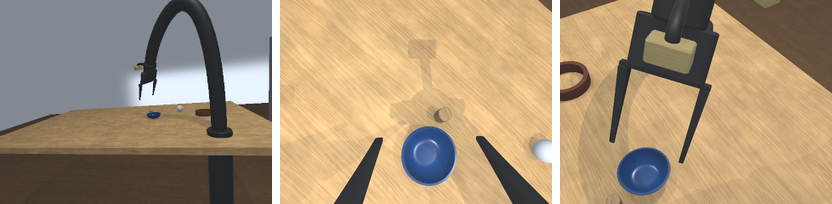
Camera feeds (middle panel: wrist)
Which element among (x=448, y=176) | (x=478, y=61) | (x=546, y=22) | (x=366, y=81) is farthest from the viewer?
(x=546, y=22)

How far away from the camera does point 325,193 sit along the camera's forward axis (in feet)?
0.795

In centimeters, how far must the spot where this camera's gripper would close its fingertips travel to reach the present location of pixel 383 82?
16.3

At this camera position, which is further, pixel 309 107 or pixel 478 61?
pixel 478 61

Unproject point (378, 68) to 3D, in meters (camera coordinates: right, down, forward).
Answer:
(-0.066, -0.057, 0.295)

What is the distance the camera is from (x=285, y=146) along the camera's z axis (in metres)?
0.247

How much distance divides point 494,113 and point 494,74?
79 millimetres

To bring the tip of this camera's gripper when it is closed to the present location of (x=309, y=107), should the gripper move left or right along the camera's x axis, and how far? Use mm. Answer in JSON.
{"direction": "left", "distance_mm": 178}

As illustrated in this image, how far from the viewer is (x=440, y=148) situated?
10.91 inches

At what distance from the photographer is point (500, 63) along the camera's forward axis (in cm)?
33.8

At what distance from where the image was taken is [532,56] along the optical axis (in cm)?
35.5

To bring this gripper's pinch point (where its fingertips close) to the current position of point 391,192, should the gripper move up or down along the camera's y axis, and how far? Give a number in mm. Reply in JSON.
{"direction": "down", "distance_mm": 102}

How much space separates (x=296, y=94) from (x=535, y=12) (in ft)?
1.672

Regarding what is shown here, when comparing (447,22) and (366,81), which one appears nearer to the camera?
(366,81)

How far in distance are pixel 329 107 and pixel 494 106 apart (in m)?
0.287

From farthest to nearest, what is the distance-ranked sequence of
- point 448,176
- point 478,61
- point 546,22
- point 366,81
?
1. point 546,22
2. point 478,61
3. point 366,81
4. point 448,176

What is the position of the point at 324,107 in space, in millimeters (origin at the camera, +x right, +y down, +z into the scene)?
(-145, 8, 267)

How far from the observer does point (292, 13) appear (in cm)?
29.2

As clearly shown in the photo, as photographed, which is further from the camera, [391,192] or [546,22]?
[546,22]

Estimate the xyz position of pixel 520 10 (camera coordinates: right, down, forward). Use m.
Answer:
(0.232, -0.203, 0.377)

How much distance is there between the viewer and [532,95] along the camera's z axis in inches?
13.14

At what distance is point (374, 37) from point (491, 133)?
27.3cm

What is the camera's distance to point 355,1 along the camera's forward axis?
0.317m

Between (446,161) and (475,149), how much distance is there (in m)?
0.061

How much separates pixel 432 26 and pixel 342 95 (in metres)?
0.214

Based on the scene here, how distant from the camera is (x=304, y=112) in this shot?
26.1 centimetres

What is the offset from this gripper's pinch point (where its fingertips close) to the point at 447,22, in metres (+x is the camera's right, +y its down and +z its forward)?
(0.051, -0.193, 0.179)
